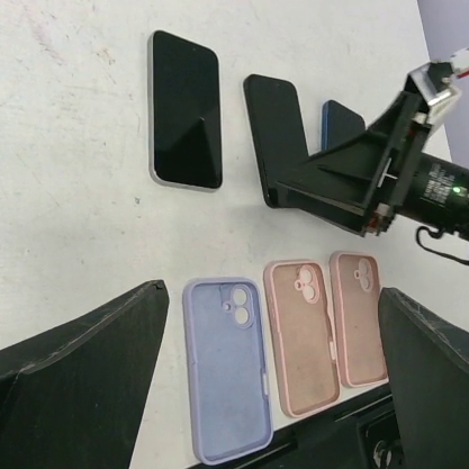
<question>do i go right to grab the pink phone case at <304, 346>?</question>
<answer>Yes</answer>
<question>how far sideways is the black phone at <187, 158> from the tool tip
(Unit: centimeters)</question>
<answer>Left by 8.7 cm</answer>
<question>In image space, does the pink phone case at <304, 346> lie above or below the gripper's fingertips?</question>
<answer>Below</answer>
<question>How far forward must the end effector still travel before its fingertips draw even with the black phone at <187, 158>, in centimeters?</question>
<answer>23.1 cm</answer>
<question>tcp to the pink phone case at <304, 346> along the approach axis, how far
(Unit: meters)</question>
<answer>0.123 m</answer>
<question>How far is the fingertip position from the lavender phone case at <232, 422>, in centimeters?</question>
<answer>27.3 cm</answer>
